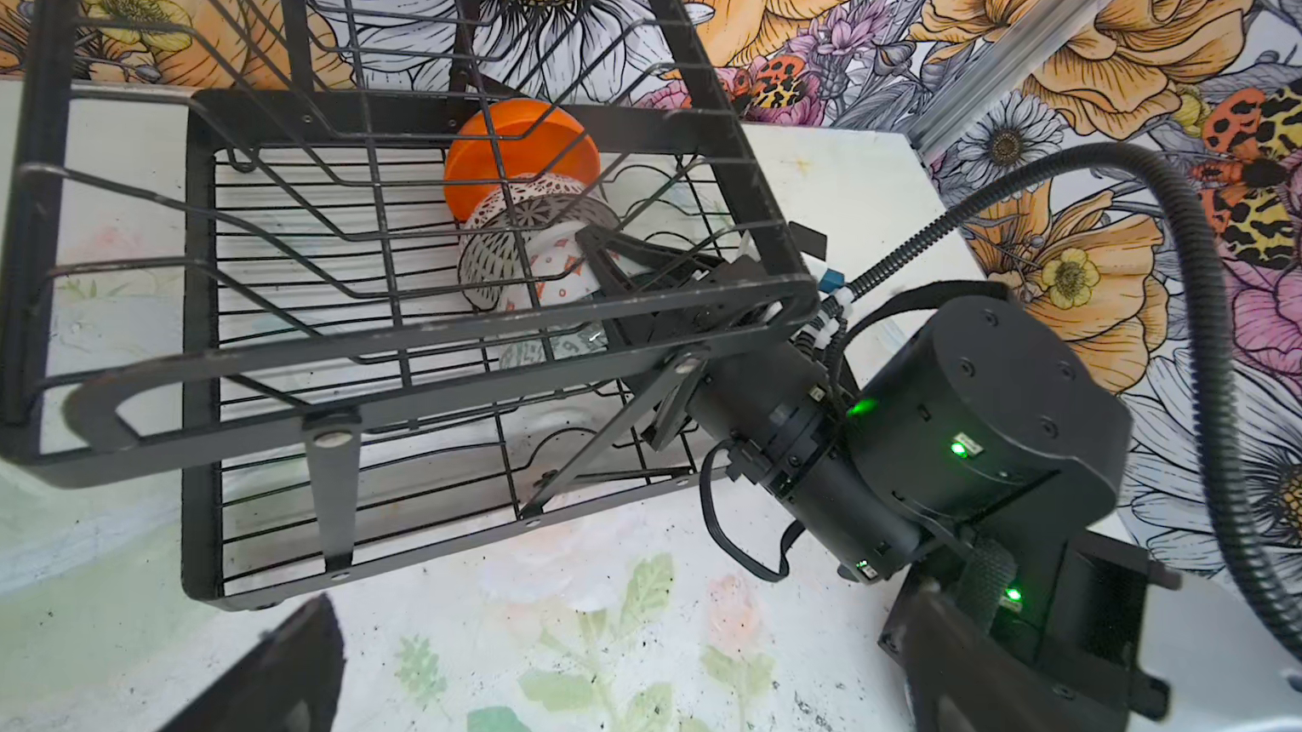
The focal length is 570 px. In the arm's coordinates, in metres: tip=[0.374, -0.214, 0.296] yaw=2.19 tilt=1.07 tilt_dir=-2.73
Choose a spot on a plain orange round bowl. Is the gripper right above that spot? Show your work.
Plain orange round bowl: pixel (536, 130)
Spot straight below the gripper: (446, 681)
Gap right in the picture ≈ 0.002 m
Gap up in the picture ≈ 0.289 m
Picture right, in the arm's axes = (cos(yaw), sin(yaw)) = (cos(2.19), sin(2.19)) = (-0.580, 0.814)
Picture up, in the arm's axes = (-sin(yaw), cos(yaw)) = (-0.814, -0.580)
Move = gap right * picture right + gap up * picture up = 0.002 * (-0.580, 0.814) + 0.289 * (-0.814, -0.580) = (-0.236, -0.166) m
Target = tip + move = (0.374, -0.214) + (-0.236, -0.166) = (0.138, -0.380) m
Distance to move = sqrt((-0.236)^2 + (-0.166)^2) = 0.289 m
Lined up (within 0.02 m)? 0.289 >= 0.02, so no
